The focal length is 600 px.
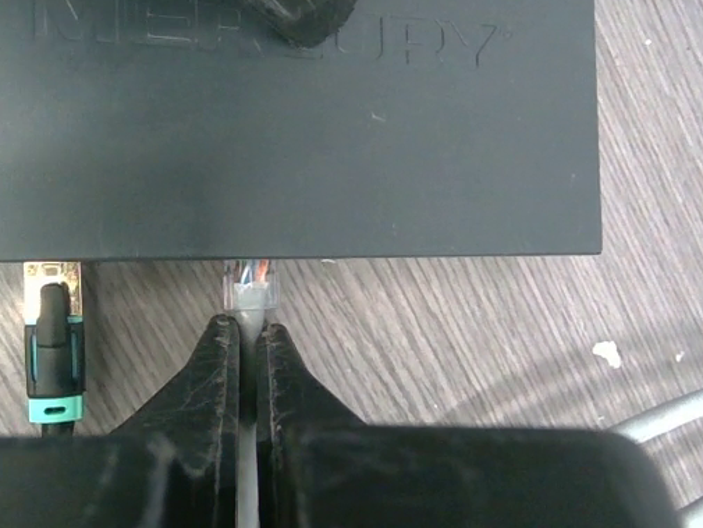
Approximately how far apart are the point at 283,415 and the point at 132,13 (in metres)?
0.08

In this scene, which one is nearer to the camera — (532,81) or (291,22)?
(291,22)

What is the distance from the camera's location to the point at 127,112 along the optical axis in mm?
113

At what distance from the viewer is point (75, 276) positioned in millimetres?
120

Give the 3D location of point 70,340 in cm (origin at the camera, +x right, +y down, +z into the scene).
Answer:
(-5.9, 1.6, 11.9)

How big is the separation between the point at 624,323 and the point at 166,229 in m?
0.14

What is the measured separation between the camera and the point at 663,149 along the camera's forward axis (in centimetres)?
20.2

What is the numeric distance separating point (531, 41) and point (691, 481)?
146mm

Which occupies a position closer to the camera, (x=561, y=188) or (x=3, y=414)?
(x=3, y=414)

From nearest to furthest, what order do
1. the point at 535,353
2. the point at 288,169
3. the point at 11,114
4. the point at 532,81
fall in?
1. the point at 11,114
2. the point at 288,169
3. the point at 532,81
4. the point at 535,353

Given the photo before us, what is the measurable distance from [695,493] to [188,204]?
18.5cm

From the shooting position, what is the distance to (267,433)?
0.08 meters

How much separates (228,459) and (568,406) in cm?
13.9

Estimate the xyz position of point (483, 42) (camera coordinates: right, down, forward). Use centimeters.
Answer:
(3.1, -5.2, 14.8)

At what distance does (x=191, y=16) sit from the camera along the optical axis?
0.388ft

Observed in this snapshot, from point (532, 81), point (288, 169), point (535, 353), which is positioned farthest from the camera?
point (535, 353)

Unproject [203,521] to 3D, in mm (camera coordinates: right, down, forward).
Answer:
(-12, 22, 49)

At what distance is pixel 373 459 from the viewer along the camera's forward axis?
0.04 m

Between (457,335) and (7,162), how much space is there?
122 millimetres

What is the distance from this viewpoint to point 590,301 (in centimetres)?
19.1

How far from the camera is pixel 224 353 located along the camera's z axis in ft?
0.38

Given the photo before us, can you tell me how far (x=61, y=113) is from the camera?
108 millimetres

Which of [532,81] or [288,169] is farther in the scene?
[532,81]
